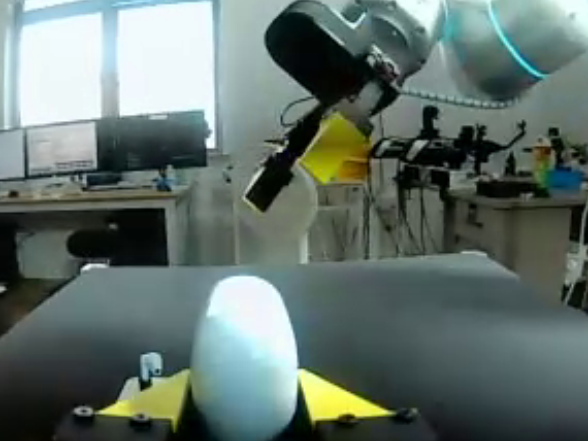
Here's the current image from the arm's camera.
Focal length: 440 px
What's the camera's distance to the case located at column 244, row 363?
87 mm
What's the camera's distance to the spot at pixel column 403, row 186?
2253 mm
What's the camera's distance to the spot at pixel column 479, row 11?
375 mm
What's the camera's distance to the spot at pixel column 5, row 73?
2437 mm
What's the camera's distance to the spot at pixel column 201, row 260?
2710 mm
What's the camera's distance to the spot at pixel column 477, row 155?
1771 mm
